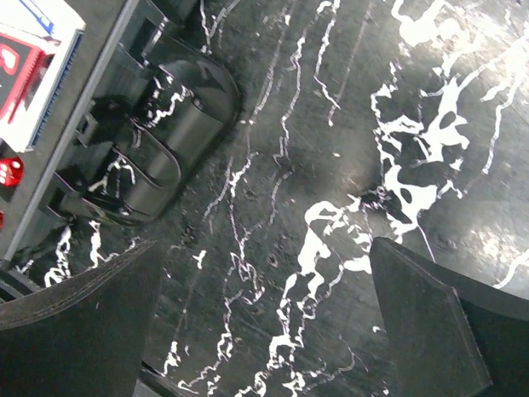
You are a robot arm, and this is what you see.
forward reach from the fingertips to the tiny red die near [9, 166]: 9.3 cm
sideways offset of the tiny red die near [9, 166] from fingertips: Left 16.7 cm
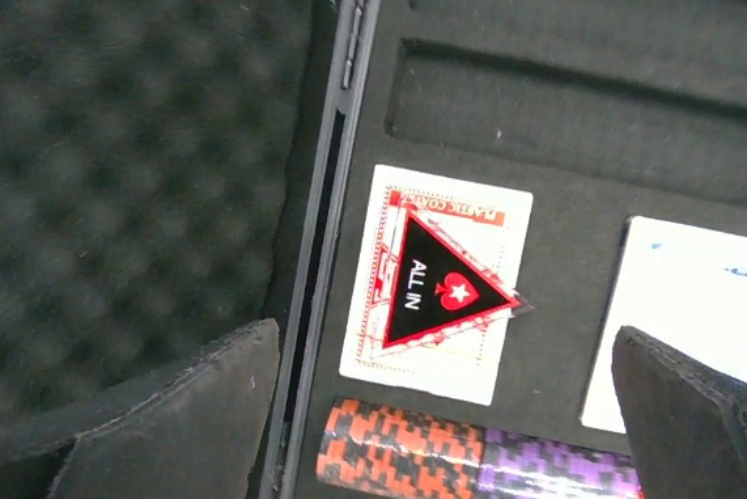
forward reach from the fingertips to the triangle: 5.9 cm
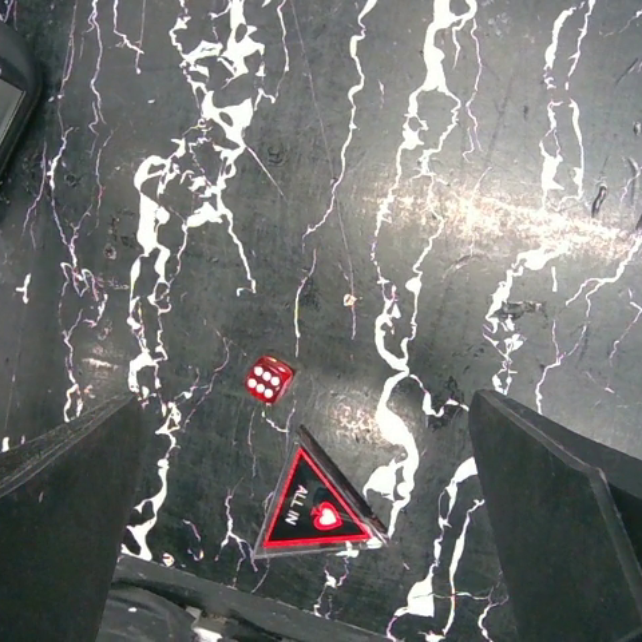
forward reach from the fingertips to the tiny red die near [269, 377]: 7.8 cm
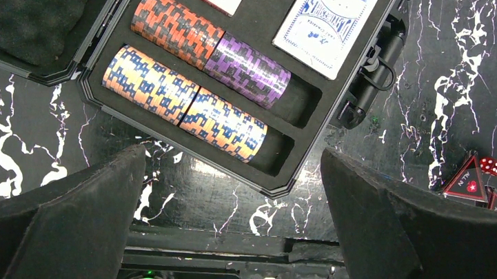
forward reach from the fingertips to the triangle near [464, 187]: 8.4 cm
